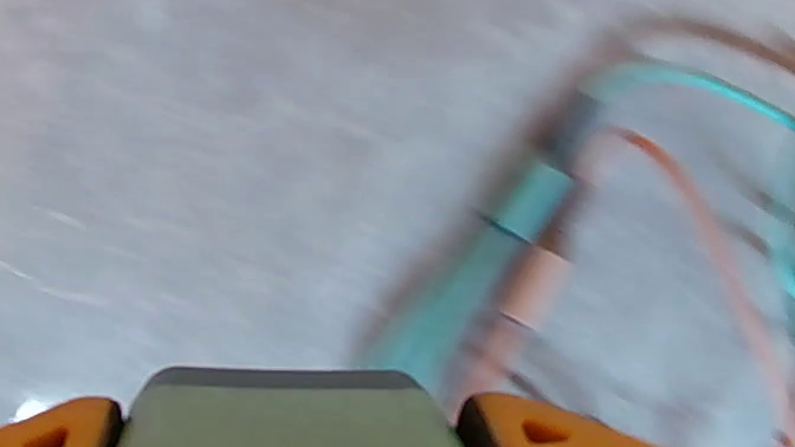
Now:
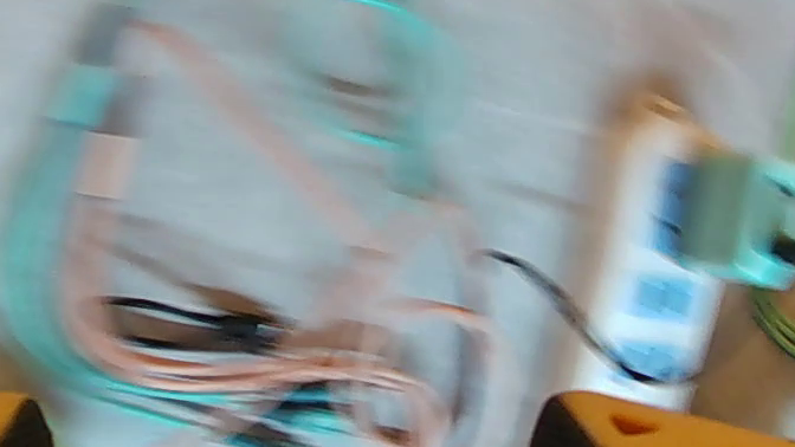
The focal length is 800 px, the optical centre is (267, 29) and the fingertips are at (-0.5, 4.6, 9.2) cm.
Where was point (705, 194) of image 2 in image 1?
out of view
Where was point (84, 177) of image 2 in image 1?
[507, 298]
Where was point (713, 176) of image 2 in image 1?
out of view
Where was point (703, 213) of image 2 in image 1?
out of view
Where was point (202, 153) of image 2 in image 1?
[616, 272]
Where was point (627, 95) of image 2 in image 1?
out of view
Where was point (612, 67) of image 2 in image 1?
out of view
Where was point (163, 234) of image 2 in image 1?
[552, 359]
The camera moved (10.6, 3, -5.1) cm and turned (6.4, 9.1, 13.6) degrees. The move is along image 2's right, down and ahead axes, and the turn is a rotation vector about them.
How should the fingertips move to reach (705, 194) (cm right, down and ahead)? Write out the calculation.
Match in image 1: out of view, so can't triangulate
Depth by eye ≈ 23.3 cm
Right of the camera ≈ 14.8 cm
Down from the camera ≈ 5.6 cm
Offset = (right, down, depth) − fingertips = (14.8, 5.6, 23.3) − (-0.5, 4.6, 9.2) = (15.3, 1.0, 14.1) cm
Between the fingers? no
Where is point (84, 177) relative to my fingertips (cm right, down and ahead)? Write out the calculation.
Match in image 1: (507, 298)
Lens distortion: small
Without the rotation = (507, 298) rotated by (-6.4, -9.1, -13.6) degrees = (448, 337)
Shift in x = 448 − 84 = 364 px
Pixels from centre = 448 − 267 = 181 px
Depth = (focal length × move right − pixels from centre × move ahead) ÷ shift = (800 × 10.6 − 181 × (-5.1)) ÷ 364 = (8480 − (-923.1)) ÷ 364 = 9403.1 ÷ 364 = 25.8 cm
Right of the camera ≈ -6.1 cm
Down from the camera ≈ 5.0 cm
Offset = (right, down, depth) − fingertips = (-6.1, 5.0, 25.8) − (-0.5, 4.6, 9.2) = (-5.6, 0.4, 16.6) cm
Between the fingers? no
